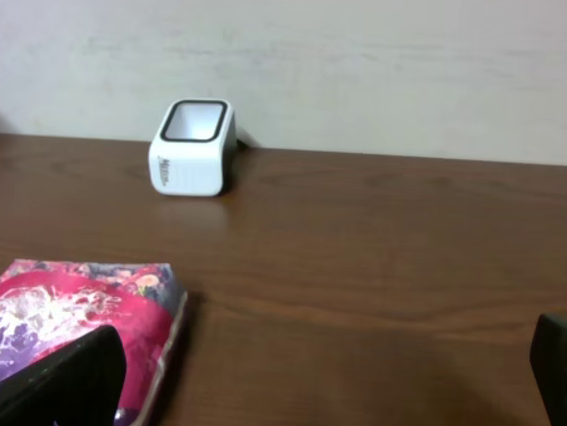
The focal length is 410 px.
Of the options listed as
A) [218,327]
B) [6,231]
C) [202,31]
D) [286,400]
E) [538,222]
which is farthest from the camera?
[202,31]

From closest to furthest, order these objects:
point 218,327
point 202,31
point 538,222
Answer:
point 218,327
point 538,222
point 202,31

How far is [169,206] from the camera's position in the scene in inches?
19.33

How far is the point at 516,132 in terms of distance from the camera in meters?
0.548

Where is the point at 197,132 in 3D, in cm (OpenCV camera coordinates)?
(-10.7, -10.1, 52.1)

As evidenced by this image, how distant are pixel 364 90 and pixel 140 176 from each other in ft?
1.078

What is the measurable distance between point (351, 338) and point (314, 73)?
38.9 cm

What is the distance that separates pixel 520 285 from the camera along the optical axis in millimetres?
348

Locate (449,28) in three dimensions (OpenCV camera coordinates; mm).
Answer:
(214, -237, 500)

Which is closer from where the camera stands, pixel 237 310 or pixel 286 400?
pixel 286 400

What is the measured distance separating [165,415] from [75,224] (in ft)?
0.903

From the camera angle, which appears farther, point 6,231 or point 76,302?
point 6,231

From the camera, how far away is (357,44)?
0.534 meters

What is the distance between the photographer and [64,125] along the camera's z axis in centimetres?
68.9

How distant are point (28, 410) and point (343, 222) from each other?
394 millimetres

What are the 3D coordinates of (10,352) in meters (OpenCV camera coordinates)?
(-0.149, 0.076, 0.235)

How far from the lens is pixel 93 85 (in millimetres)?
643

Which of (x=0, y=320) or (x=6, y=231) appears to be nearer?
(x=0, y=320)

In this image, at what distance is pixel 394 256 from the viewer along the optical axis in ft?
1.286

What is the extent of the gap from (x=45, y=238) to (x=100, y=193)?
98 mm

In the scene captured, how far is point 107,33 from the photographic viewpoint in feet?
1.954

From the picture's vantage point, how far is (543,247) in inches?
15.44

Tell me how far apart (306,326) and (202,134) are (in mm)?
297
